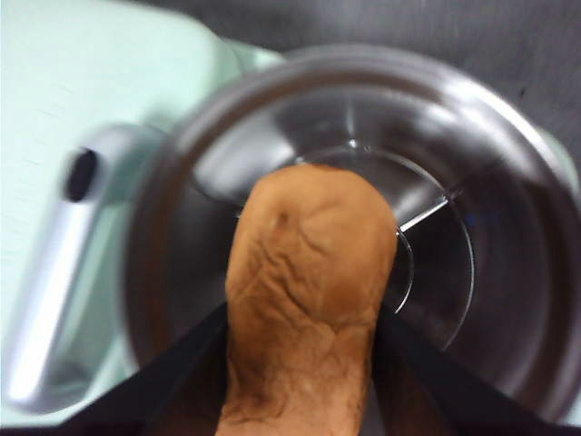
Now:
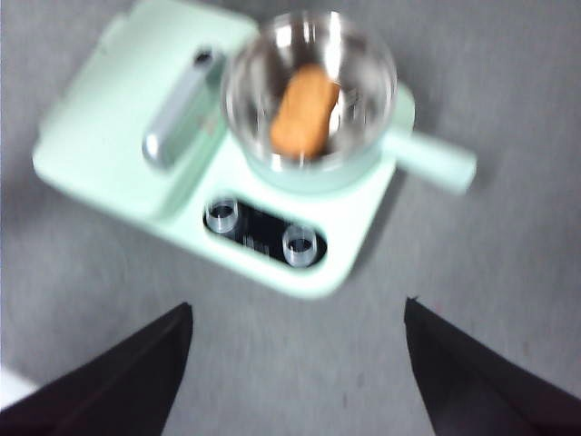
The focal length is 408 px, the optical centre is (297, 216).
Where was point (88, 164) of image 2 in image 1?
out of view
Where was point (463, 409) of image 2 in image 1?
on the gripper
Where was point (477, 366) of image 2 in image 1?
on the gripper
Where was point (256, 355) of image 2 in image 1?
out of view
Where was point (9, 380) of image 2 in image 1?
out of view
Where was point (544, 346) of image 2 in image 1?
out of view
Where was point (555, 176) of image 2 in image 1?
out of view
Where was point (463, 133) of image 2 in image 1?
out of view
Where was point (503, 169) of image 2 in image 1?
out of view
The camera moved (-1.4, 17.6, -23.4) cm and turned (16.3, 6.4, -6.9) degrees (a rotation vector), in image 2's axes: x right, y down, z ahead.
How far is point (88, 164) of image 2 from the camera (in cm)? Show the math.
Same point in image 1: out of view, so can't triangulate
Depth by eye ≈ 41.8 cm
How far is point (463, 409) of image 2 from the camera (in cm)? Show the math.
Same point in image 1: it moves with the camera, so can't triangulate
Depth by eye ≈ 8.7 cm
